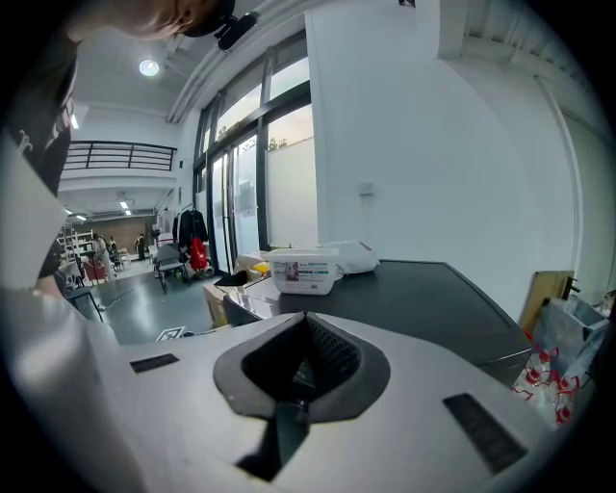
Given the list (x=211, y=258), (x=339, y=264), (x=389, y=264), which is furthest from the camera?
(x=211, y=258)

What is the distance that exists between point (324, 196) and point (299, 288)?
87.5 centimetres

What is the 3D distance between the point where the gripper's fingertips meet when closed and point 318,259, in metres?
0.19

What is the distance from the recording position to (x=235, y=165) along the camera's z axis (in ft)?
6.87

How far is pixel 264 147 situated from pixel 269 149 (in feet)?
0.30

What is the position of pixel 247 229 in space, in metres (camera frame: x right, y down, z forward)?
(-0.891, -0.171, 2.060)

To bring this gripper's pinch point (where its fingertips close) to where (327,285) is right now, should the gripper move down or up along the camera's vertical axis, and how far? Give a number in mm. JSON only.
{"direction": "down", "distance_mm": 42}

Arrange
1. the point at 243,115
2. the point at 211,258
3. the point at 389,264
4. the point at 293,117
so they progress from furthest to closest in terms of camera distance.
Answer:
the point at 211,258 > the point at 243,115 > the point at 293,117 > the point at 389,264

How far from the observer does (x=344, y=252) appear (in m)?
0.43

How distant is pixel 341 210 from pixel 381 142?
1.796 feet

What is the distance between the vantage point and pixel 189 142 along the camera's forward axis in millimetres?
2791

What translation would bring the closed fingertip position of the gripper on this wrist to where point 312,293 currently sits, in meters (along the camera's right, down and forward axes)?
(0.016, 0.061, 0.202)

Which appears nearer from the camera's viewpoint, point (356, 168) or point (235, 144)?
point (356, 168)

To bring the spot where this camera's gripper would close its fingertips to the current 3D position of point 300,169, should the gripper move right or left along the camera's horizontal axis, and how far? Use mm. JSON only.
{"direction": "left", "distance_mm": 72}

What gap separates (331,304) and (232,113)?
11.576 ft

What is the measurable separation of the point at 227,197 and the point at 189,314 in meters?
1.82

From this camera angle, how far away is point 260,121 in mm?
1627

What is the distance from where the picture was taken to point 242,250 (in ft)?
7.33

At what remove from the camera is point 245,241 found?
212.9cm

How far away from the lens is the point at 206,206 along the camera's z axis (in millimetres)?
2567

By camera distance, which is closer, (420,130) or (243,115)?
(420,130)

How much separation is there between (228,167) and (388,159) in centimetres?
239.3

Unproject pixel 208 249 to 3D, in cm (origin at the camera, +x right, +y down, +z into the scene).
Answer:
(-210.2, 18.4, 272.4)

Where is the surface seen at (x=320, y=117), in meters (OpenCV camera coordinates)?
(0.106, -1.006, 0.978)

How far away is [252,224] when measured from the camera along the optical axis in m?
1.99

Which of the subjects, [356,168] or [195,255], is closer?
[356,168]

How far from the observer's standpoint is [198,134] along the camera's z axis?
9.427ft
